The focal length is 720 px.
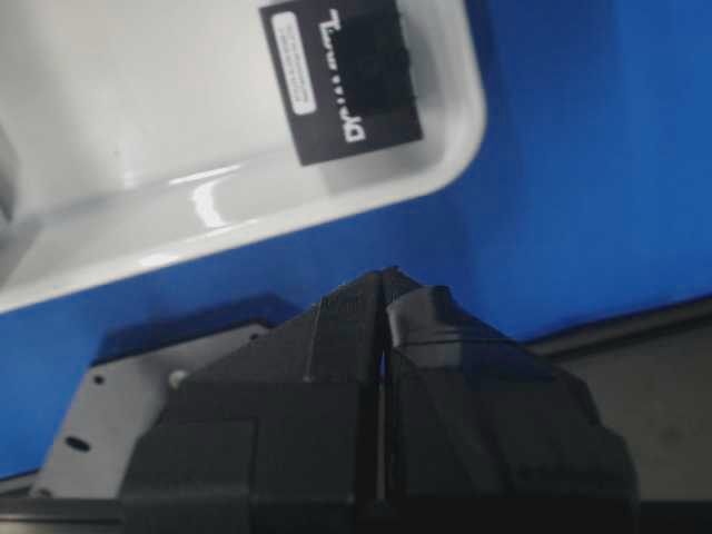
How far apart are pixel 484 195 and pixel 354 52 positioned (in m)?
0.10

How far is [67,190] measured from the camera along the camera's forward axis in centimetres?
32.0

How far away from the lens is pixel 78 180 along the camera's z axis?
31.9cm

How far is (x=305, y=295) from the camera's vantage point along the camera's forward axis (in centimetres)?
34.2

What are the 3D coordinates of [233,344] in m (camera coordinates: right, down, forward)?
(-0.054, 0.031, 0.331)

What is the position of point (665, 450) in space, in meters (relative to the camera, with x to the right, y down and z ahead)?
(0.164, 0.090, 0.376)

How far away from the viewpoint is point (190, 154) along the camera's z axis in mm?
315

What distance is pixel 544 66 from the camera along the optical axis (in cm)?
30.7

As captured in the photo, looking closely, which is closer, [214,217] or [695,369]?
[214,217]

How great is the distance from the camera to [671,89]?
1.017 ft

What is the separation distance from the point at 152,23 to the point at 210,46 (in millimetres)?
25

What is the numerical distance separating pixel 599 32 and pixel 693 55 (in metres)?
0.04

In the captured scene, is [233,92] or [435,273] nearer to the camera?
[233,92]

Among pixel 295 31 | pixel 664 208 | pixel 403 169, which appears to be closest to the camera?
pixel 295 31

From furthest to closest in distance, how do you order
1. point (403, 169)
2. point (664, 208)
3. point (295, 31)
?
1. point (664, 208)
2. point (403, 169)
3. point (295, 31)

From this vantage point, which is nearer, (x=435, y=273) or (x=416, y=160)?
(x=416, y=160)

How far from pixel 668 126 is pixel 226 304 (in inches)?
8.45

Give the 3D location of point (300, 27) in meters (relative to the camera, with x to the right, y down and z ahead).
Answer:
(-0.017, -0.085, 0.246)

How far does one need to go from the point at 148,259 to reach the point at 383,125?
0.11 meters

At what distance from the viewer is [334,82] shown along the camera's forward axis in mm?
253

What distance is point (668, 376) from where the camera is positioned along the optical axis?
36.0 cm

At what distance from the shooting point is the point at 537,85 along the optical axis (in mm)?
309

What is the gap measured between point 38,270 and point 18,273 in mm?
10
